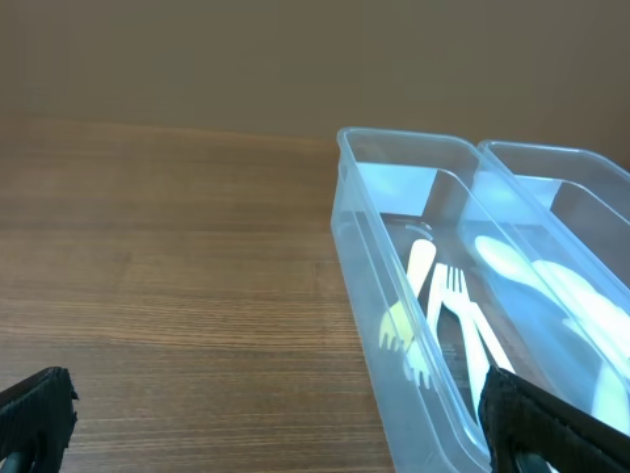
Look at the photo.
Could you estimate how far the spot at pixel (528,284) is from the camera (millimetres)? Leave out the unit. 401
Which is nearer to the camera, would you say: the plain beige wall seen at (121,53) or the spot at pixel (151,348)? spot at pixel (151,348)
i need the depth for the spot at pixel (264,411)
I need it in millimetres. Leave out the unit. 265
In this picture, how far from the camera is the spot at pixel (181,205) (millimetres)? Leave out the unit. 434
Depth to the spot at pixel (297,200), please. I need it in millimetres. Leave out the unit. 477
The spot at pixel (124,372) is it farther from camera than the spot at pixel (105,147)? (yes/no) no
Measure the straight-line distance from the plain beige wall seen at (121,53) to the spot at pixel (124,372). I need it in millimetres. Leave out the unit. 427
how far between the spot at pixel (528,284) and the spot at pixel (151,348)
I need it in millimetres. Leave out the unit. 328
